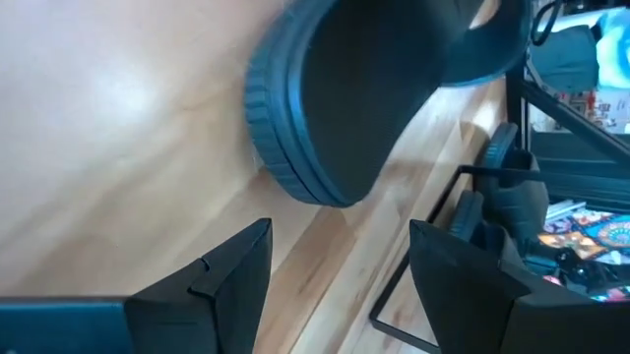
the black slide located at (345, 75) forward separation from the gripper tips along the approach axis: 1.5 inches
vertical fingertip jog to the black slide located at (345, 75) in wrist frame: up: 2.0 inches
